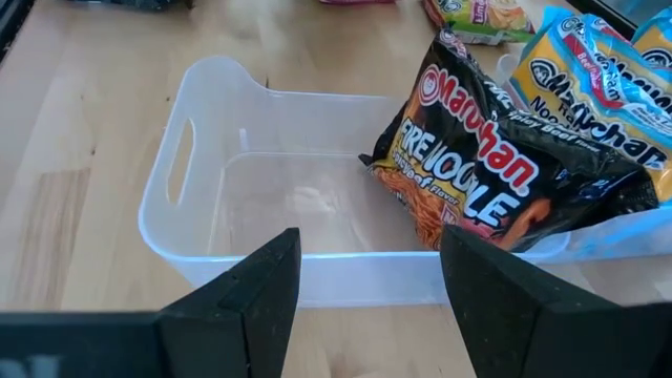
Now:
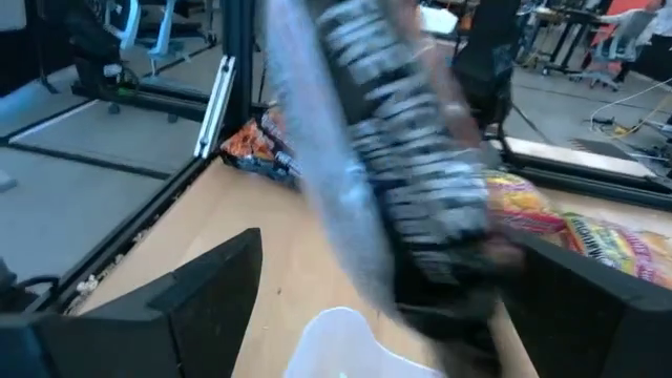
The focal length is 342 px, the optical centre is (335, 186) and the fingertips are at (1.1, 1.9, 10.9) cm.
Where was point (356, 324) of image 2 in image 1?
[236, 71]
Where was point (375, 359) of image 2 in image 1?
[266, 106]
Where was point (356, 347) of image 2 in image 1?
[245, 97]
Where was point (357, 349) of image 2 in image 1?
[247, 100]
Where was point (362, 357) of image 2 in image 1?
[251, 107]
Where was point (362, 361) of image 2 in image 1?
[252, 111]
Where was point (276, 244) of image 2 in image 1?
[148, 65]
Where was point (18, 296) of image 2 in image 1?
out of view
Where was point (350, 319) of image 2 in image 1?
[228, 66]
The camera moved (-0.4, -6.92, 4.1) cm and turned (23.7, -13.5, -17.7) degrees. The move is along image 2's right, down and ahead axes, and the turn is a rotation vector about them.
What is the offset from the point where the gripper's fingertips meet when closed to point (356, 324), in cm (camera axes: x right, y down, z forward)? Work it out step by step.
In image 1: (236, 71)
Lens distortion: small
Without the rotation = (236, 71) rotated by (-23.7, 13.5, 17.7) degrees = (337, 206)
Shift in y = 206 - 324 = -118 px
Pixels from centre = 206 - 186 = 20 px
Depth = (focal length * move down - pixels from centre * move ahead) / shift = (342 * (-6.92) - 20 * 4.1) / (-118) = (-2366.64 - 82) / (-118) = -2448.64 / (-118) = 20.8 cm
Right of the camera = (x - centre x) * depth / focal length = (356 - 335) * 20.8 / 342 = 1.3 cm
Down from the camera = (y - centre y) * depth / focal length = (324 - 186) * 20.8 / 342 = 8.4 cm
From the fingertips = (right, down, depth) - fingertips = (1.3, 8.4, 20.8) - (1.1, 1.9, 10.9) = (0.2, 6.5, 9.9) cm
Between the fingers? no
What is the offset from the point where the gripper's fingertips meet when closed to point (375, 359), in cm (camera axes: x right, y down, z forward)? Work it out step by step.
In image 1: (266, 106)
Lens distortion: small
Without the rotation = (266, 106) rotated by (-23.7, 13.5, 17.7) degrees = (353, 244)
Shift in y = 244 - 359 = -115 px
Pixels from centre = 244 - 186 = 58 px
Depth = (focal length * move down - pixels from centre * move ahead) / shift = (342 * (-6.92) - 58 * 4.1) / (-115) = (-2366.64 - 237.8) / (-115) = -2604.44 / (-115) = 22.6 cm
Right of the camera = (x - centre x) * depth / focal length = (375 - 335) * 22.6 / 342 = 2.6 cm
Down from the camera = (y - centre y) * depth / focal length = (359 - 186) * 22.6 / 342 = 11.4 cm
From the fingertips = (right, down, depth) - fingertips = (2.6, 11.4, 22.6) - (1.1, 1.9, 10.9) = (1.5, 9.5, 11.7) cm
Between the fingers? no
